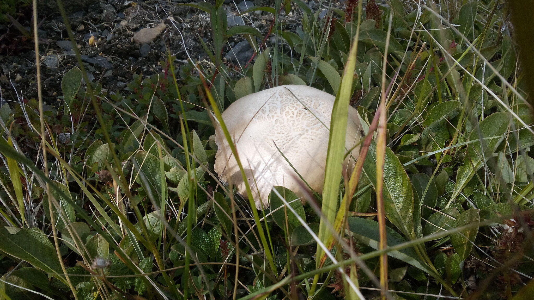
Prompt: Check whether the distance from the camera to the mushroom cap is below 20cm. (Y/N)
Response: N

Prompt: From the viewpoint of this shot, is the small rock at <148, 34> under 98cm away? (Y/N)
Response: Y

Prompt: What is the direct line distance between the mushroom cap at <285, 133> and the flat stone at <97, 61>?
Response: 26.4cm

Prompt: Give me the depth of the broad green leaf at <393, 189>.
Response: 30.1cm

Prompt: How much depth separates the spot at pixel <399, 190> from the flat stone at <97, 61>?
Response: 19.1cm

